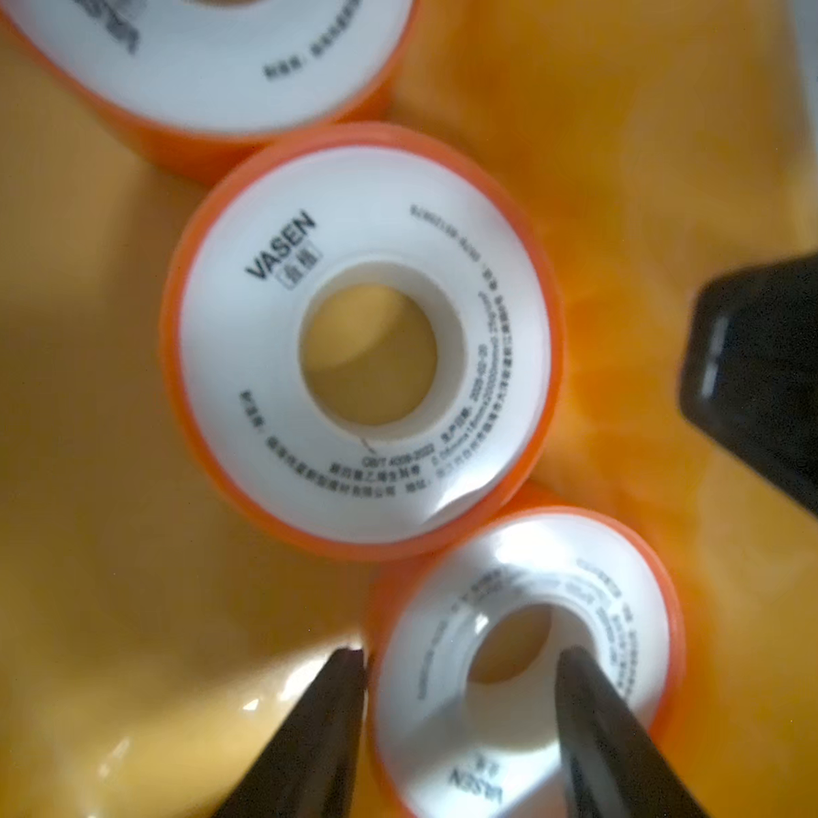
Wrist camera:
### Homework: given the wrist camera view, must the robot's hand move up or down to point directly at the sealing tape spool at 350,206?
Up.

### In the approach direction, what's the distance between the fingertips and the sealing tape spool at 350,206, in centimetres?
Around 2.5 cm.

### In this picture, the sealing tape spool at 350,206 is left of the gripper or right?
Left.

